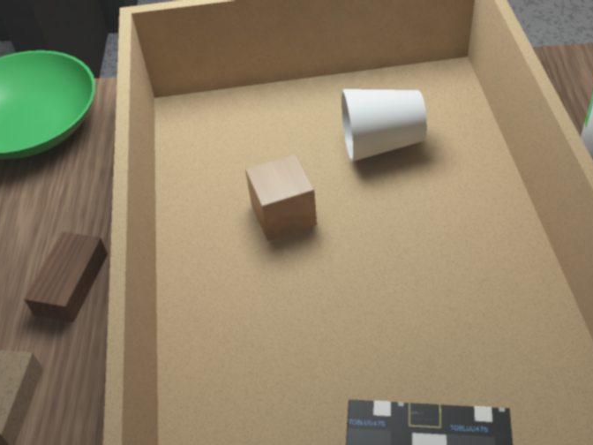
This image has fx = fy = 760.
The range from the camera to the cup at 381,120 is 76.2 cm.
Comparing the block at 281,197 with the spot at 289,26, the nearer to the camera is the block at 281,197.
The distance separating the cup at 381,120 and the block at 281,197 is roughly 13.5 cm.
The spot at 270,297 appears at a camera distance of 70.7 cm.
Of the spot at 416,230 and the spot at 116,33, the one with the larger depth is the spot at 116,33.
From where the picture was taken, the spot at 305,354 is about 66.5 cm away.
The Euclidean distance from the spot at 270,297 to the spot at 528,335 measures 23.3 cm.
